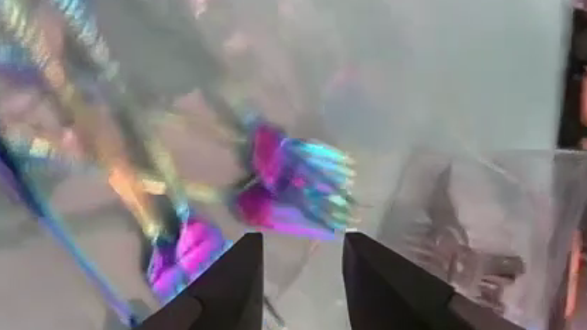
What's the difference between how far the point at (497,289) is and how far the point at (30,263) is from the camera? Approximately 277 mm
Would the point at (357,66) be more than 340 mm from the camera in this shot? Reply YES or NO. NO
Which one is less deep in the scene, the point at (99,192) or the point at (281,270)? The point at (99,192)
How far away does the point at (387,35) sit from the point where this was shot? Approximately 279 mm
